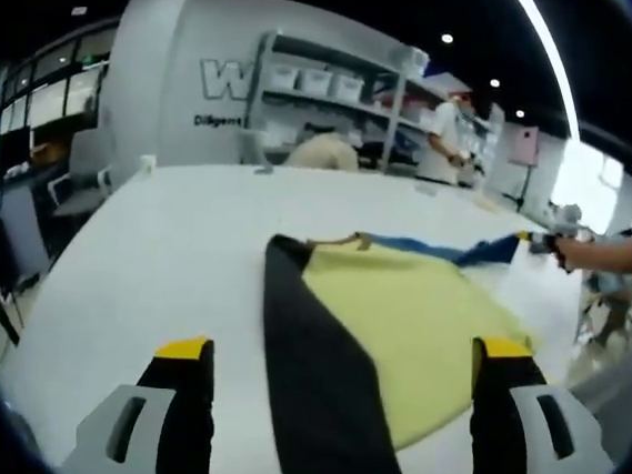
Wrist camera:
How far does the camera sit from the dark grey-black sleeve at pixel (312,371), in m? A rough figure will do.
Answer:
0.20 m.
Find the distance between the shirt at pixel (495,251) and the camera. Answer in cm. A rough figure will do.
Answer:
49 cm.
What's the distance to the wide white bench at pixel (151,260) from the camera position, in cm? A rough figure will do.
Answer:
31 cm.
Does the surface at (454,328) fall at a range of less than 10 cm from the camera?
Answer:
No.
